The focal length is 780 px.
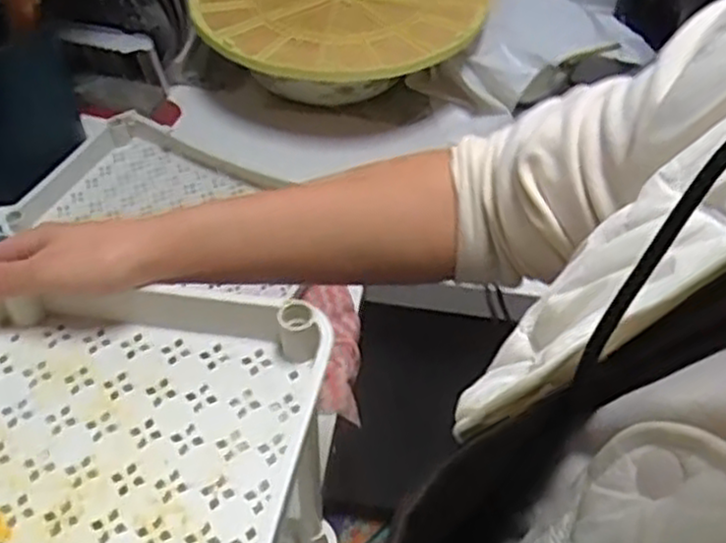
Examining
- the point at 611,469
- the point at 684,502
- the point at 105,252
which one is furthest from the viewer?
the point at 105,252

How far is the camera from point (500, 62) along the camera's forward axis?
38.87 inches

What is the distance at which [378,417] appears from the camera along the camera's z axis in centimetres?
113.1

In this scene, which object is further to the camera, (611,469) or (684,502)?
(611,469)

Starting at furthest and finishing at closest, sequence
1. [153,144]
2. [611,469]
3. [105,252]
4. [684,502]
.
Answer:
[153,144], [105,252], [611,469], [684,502]

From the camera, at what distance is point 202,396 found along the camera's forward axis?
0.464 m

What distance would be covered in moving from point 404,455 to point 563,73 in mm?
591

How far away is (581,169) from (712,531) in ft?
0.689

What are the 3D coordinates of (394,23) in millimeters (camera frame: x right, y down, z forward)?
(40, -310, 962)

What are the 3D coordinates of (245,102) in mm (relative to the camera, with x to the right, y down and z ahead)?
(-164, -235, 1076)

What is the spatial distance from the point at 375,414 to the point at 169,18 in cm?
61.6

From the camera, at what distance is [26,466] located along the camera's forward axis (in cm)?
43.6

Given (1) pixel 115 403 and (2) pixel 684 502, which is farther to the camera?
(1) pixel 115 403

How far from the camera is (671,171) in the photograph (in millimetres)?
276

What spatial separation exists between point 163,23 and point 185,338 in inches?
26.40

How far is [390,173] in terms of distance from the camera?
47.6 centimetres

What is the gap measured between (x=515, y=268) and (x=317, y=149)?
663 millimetres

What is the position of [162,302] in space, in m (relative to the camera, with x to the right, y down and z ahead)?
(-0.122, 0.019, 0.474)

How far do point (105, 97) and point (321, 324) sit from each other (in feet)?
2.334

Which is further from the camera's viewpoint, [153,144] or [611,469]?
[153,144]

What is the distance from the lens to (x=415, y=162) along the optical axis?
0.474m

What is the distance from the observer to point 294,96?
1.079m

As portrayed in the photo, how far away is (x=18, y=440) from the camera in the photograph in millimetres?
446
